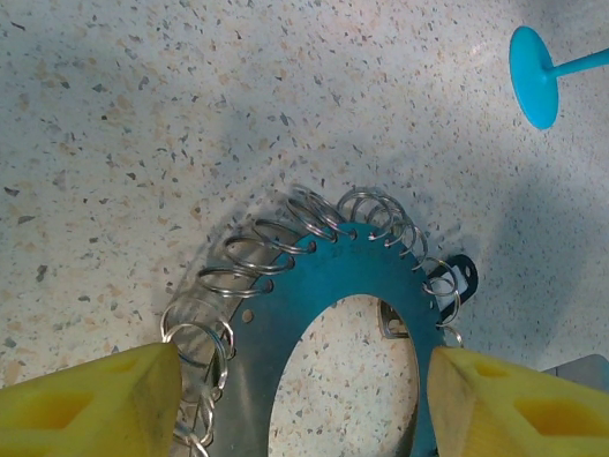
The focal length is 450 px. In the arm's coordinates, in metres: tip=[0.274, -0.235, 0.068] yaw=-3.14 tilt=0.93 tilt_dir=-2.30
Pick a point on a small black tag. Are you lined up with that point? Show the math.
Small black tag: pixel (461, 272)
Spot straight below the gripper: (183, 341)
Offset right in the image ≈ 0.148 m
Offset up in the image ≈ 0.022 m
Image right, in the arm's axes = (cos(yaw), sin(yaw)) = (cos(-3.14), sin(-3.14)) = (-1.000, -0.002)
Image up, in the arm's axes = (-sin(yaw), cos(yaw)) = (0.002, -1.000)
Move = offset right · image right + offset up · image up = 0.148 · (-1.000, -0.002) + 0.022 · (0.002, -1.000) = (-0.148, -0.022) m
Goal = tip + move = (0.274, -0.235) + (-0.148, -0.022) = (0.126, -0.257) m
Distance to move = √((-0.148)² + (-0.022)²) = 0.150 m
Lined up (within 0.02 m)? 0.150 ≥ 0.02, so no
